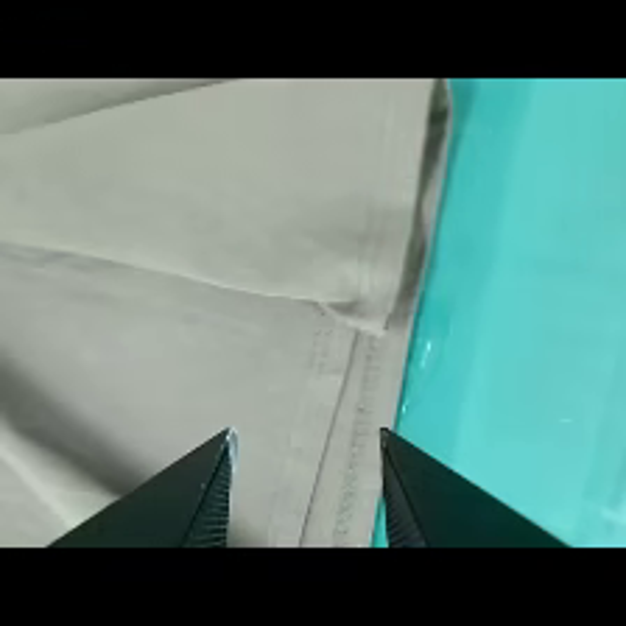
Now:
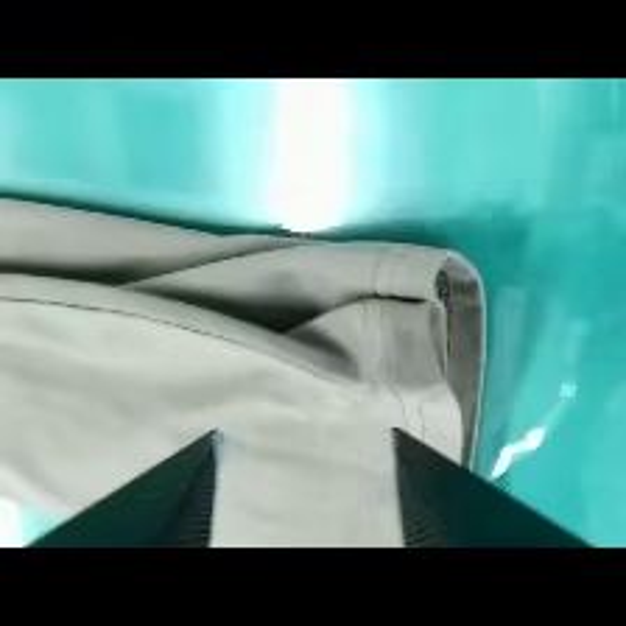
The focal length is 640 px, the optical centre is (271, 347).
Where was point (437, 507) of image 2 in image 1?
on the gripper
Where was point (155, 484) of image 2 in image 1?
on the gripper
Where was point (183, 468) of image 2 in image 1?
on the gripper
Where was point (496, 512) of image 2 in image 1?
on the gripper
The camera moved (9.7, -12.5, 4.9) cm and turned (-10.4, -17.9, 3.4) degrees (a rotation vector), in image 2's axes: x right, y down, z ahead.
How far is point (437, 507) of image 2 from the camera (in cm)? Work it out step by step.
In image 1: it moves with the camera, so can't triangulate
Estimated depth ≈ 13.4 cm
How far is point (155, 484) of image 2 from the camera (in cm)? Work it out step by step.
In image 1: it moves with the camera, so can't triangulate
Estimated depth ≈ 13.0 cm
